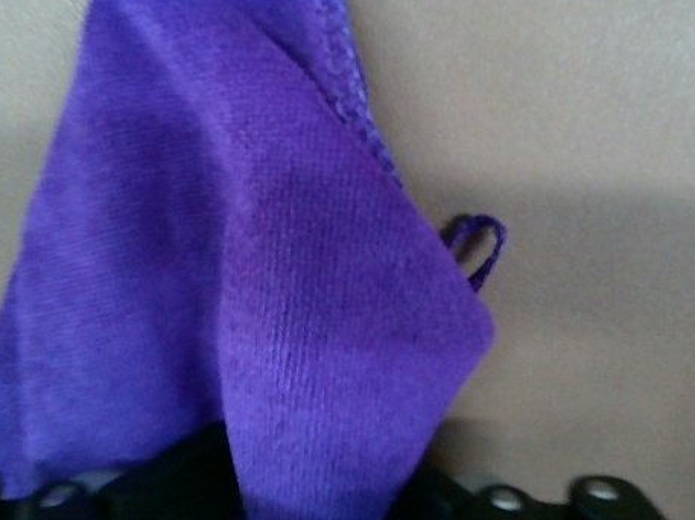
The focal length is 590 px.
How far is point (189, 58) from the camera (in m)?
0.106
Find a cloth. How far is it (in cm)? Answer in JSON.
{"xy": [228, 260], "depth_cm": 10.3}
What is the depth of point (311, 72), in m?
0.112
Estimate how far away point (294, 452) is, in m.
0.100
